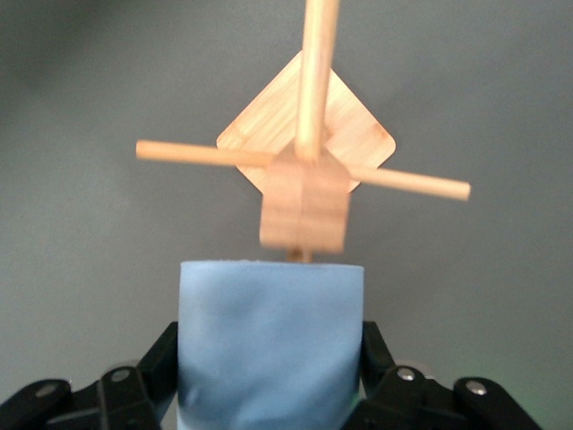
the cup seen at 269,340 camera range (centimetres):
11.3
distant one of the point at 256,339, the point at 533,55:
point at 533,55
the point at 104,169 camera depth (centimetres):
45.0
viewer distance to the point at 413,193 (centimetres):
44.1
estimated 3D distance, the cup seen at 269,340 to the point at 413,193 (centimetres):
37.3
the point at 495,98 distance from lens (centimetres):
41.1
